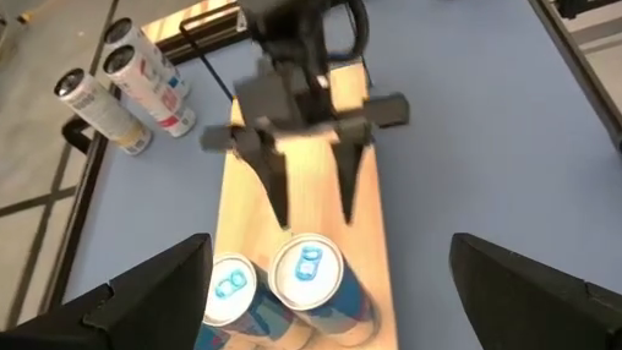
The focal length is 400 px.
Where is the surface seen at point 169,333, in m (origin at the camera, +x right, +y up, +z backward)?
(-0.028, -0.032, -0.077)

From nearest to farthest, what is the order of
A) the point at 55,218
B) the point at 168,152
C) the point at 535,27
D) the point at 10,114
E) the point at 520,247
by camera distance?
the point at 520,247 → the point at 535,27 → the point at 168,152 → the point at 55,218 → the point at 10,114

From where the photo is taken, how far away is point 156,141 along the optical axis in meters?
0.665

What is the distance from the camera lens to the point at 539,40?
19.77 inches

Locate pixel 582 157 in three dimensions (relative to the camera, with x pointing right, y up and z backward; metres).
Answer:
(0.272, 0.018, -0.407)

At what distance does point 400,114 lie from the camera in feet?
0.986

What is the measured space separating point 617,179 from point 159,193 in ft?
1.842

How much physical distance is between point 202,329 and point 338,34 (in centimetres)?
50.6

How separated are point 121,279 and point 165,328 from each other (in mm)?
13

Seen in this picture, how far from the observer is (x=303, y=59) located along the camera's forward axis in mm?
295

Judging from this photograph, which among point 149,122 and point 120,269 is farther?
point 149,122

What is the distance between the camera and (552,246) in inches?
14.66

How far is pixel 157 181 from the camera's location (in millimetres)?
608

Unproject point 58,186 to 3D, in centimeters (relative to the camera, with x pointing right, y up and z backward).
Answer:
(-137.9, -6.3, -208.9)

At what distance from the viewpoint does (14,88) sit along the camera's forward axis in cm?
296.5

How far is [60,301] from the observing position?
21.50 inches

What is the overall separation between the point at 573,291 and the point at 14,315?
2.217 metres

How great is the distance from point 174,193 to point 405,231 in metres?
0.343

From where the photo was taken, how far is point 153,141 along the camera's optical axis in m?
0.668

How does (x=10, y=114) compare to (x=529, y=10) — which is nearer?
(x=529, y=10)

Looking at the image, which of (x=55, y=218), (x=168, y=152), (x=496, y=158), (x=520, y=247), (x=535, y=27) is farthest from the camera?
(x=55, y=218)

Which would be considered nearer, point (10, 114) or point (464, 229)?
point (464, 229)

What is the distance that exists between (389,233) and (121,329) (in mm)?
392
